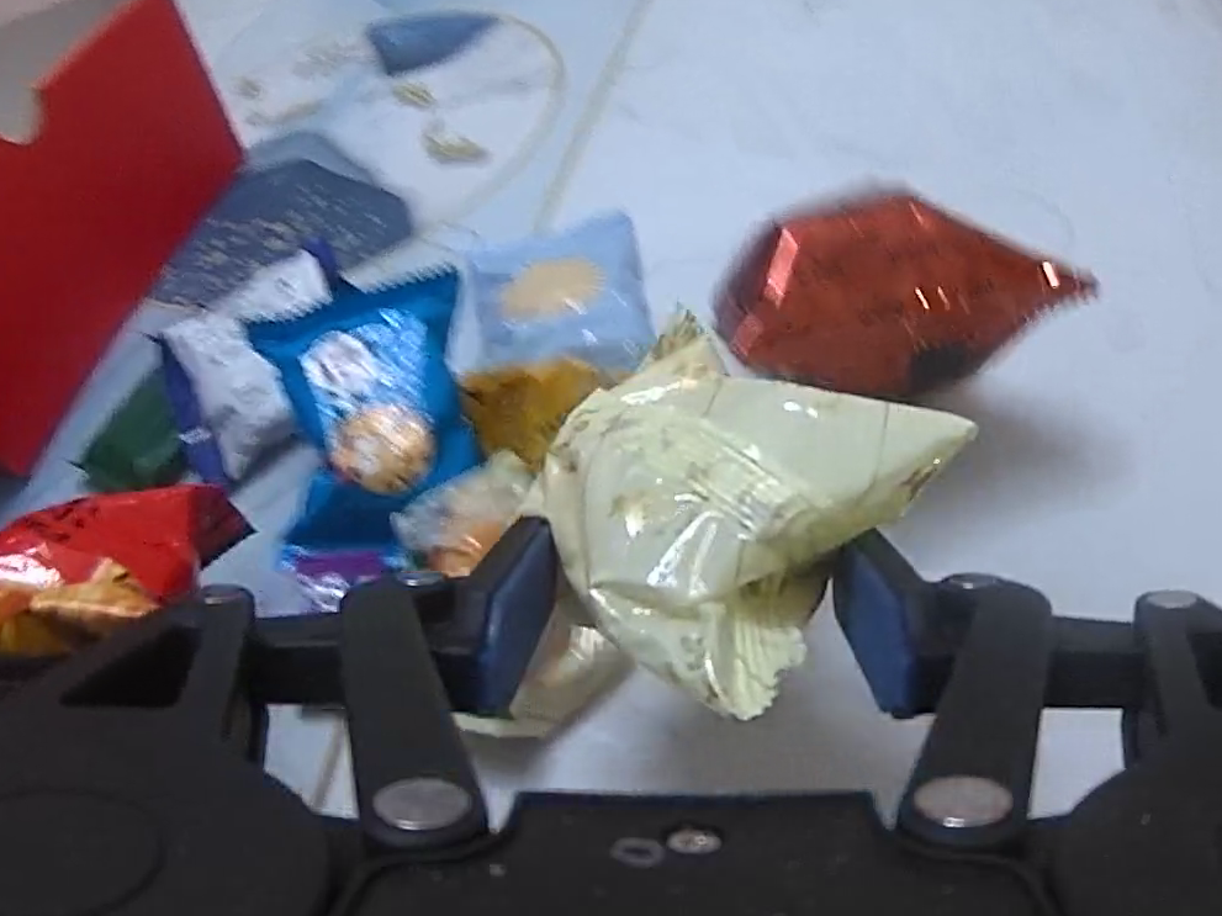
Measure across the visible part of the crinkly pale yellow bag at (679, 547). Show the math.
Actual span ≈ 4.5 cm
Edge pixels: (610, 639), (803, 386)
Span in the image = sqrt((803 - 610)^2 + (639 - 386)^2) = 318 px
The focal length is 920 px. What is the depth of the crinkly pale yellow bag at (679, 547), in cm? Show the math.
Distance from the camera = focal length * actual span / span in the image = 920 * 4.5 / 318 = 13.0 cm
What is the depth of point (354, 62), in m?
0.473
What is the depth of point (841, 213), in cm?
21.7
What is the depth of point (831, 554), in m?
0.123
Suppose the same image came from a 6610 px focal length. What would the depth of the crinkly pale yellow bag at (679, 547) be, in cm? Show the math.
Distance from the camera = focal length * actual span / span in the image = 6610 * 4.5 / 318 = 93.5 cm
